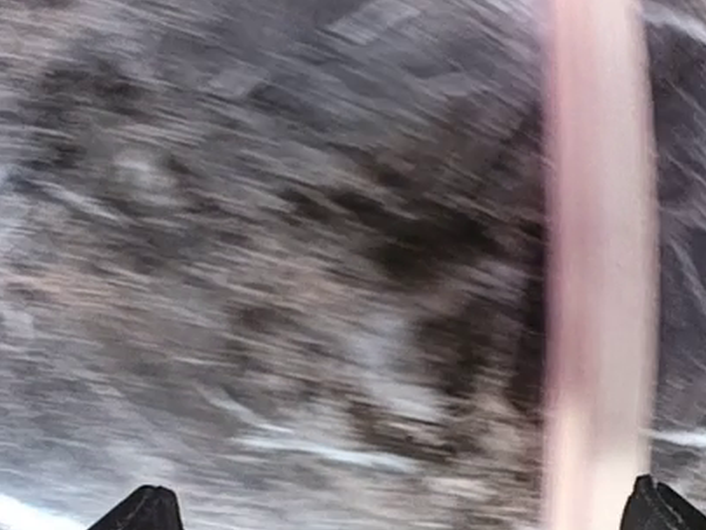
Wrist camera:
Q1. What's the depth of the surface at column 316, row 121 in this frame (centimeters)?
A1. 16.1

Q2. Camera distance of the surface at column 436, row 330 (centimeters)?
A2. 15.7

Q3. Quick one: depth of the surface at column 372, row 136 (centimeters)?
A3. 15.9

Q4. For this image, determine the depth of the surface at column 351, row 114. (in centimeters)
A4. 16.0

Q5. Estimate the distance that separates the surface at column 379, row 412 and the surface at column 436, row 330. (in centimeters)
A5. 2.7

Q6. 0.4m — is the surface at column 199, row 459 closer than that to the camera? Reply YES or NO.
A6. YES

